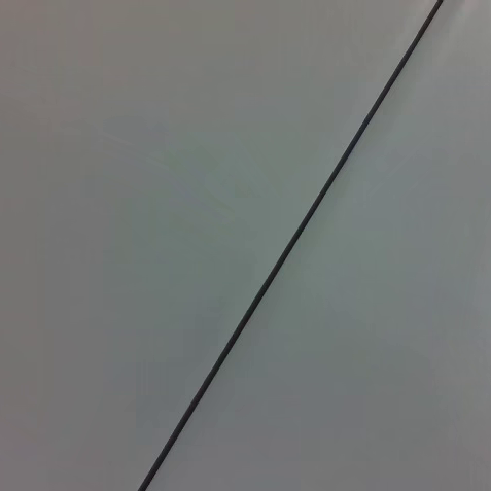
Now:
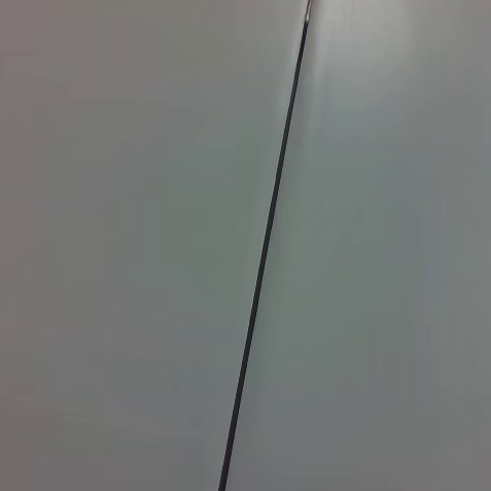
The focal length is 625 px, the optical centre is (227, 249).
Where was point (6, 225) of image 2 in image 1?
out of view
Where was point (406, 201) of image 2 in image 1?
out of view
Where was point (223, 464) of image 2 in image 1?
[266, 279]
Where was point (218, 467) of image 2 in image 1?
[261, 280]
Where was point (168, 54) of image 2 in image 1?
out of view
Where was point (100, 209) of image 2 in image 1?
out of view
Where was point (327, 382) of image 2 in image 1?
[391, 247]
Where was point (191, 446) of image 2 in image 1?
[244, 251]
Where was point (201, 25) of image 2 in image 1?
out of view
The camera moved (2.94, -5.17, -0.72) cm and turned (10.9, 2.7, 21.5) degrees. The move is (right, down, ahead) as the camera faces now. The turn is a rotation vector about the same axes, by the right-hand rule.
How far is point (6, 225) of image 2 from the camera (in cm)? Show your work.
In image 1: out of view, so can't triangulate
Estimated depth ≈ 46.9 cm
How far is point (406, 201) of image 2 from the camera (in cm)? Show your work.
In image 1: out of view, so can't triangulate
Estimated depth ≈ 53.1 cm
